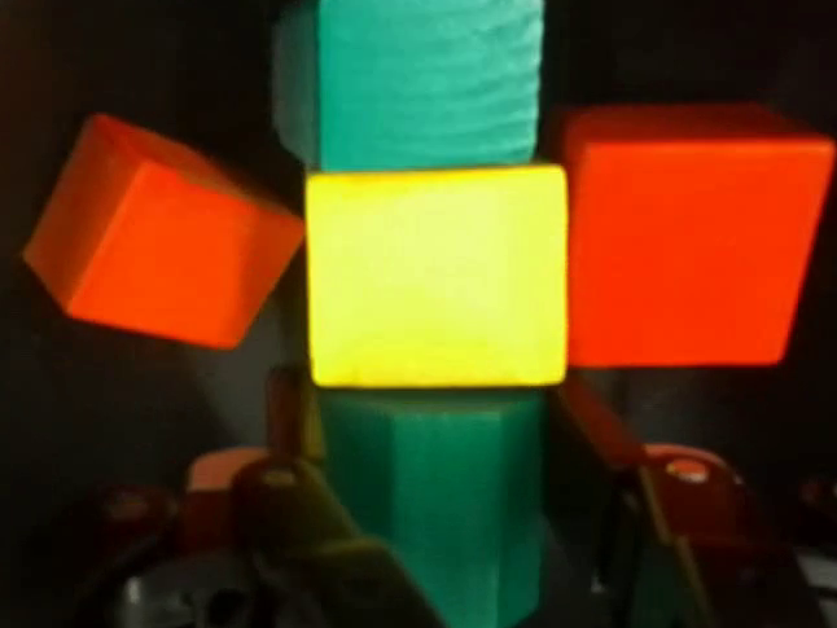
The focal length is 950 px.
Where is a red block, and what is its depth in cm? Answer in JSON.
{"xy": [692, 254], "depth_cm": 14.5}
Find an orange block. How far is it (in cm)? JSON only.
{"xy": [182, 249], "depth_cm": 14.8}
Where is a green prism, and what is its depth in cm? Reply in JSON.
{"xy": [458, 522], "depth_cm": 14.6}
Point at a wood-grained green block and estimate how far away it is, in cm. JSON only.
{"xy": [432, 80], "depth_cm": 13.4}
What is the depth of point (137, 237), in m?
0.14
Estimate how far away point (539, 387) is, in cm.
14.9
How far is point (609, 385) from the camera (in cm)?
19.4
